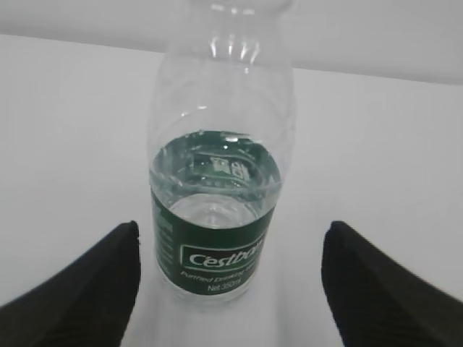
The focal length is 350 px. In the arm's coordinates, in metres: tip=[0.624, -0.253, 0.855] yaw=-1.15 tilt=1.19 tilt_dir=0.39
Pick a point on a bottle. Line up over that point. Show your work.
Bottle: at (221, 128)
Where the gripper would land: (213, 330)
Offset right in the image ≈ 0.004 m
Offset up in the image ≈ 0.173 m
Image right, in the arm's axes = (cos(yaw), sin(yaw)) = (cos(-1.15), sin(-1.15)) = (0.408, -0.913)
Image up, in the arm's axes = (-sin(yaw), cos(yaw)) = (0.913, 0.408)
Move = offset right * image right + offset up * image up = 0.004 * (0.408, -0.913) + 0.173 * (0.913, 0.408) = (0.160, 0.067) m
New position = tip + move = (0.624, -0.253) + (0.160, 0.067) = (0.784, -0.186) m
Distance to move = sqrt(0.160^2 + 0.067^2) = 0.173 m
Lined up already (within 0.02 m)? 0.173 >= 0.02, so no
